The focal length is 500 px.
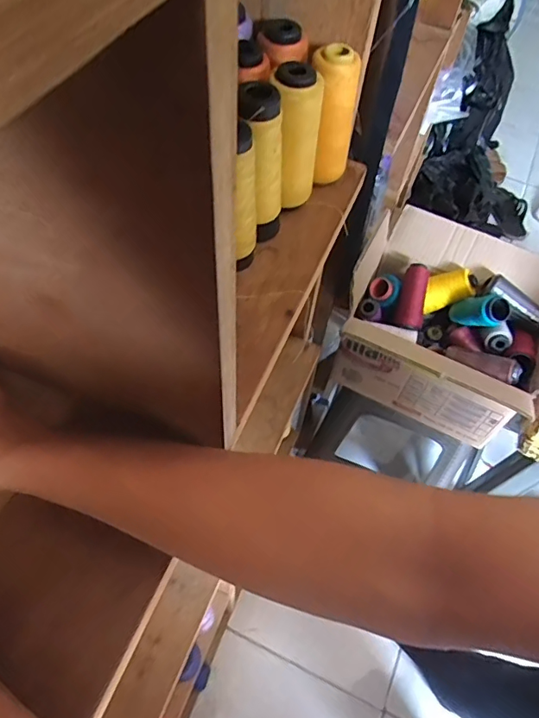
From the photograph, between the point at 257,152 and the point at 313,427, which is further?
the point at 313,427

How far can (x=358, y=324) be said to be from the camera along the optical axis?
2.591 feet

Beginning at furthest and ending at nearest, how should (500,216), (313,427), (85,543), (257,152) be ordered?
(500,216), (313,427), (257,152), (85,543)

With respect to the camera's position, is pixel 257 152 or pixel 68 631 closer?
pixel 68 631

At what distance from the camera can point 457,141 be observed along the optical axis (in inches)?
62.37

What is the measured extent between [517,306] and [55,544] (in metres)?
0.773

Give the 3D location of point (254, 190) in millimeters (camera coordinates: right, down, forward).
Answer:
(-11, -122, 361)

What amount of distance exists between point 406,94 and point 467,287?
1.055ft

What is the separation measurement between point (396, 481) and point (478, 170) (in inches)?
64.75

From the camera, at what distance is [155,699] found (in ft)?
1.670

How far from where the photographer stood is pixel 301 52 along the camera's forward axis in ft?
1.337

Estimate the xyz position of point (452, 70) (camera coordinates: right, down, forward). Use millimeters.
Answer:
(390, -616, 1065)

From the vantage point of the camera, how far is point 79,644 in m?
0.260

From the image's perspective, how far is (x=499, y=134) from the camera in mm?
2123

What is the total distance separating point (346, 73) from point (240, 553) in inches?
14.02

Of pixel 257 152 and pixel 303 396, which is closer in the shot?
pixel 257 152

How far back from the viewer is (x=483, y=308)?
0.777 m

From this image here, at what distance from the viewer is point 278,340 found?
0.377 m

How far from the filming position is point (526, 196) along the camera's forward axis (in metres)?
1.912

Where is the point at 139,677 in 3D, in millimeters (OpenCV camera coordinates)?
(-134, 328, 513)

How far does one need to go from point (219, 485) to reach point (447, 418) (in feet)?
2.330

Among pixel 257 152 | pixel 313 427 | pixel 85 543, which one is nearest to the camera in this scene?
pixel 85 543

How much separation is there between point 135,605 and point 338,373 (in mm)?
676
